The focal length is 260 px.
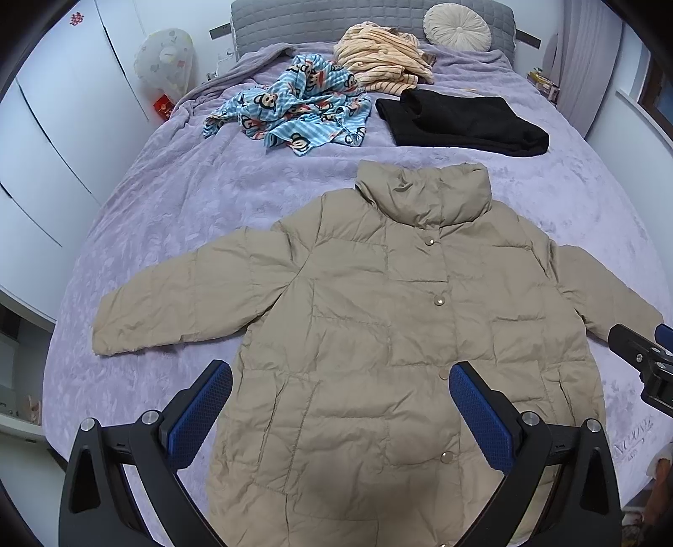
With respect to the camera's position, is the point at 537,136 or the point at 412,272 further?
the point at 537,136

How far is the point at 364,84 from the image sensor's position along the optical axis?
673 millimetres

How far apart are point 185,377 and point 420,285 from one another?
1.209 ft

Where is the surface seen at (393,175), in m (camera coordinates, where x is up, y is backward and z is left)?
(0.188, -0.404, -0.093)

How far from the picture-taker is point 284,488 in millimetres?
228

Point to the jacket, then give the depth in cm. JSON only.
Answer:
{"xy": [379, 337], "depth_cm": 31.2}

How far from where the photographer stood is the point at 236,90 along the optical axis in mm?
764

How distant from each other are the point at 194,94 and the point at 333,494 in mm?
1324

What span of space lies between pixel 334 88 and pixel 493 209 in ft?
1.908

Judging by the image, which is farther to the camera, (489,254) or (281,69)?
(281,69)

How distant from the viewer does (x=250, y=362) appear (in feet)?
1.024

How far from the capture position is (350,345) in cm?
30.9

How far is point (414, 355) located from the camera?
0.296m

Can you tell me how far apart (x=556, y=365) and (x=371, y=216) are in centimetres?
36.3

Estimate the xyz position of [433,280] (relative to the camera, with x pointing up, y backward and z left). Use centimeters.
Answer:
(0.9, -35.0, -13.4)

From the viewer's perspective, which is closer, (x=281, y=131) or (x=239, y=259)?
(x=239, y=259)

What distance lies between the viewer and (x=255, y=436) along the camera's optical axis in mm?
258

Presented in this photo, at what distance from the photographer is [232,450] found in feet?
0.815
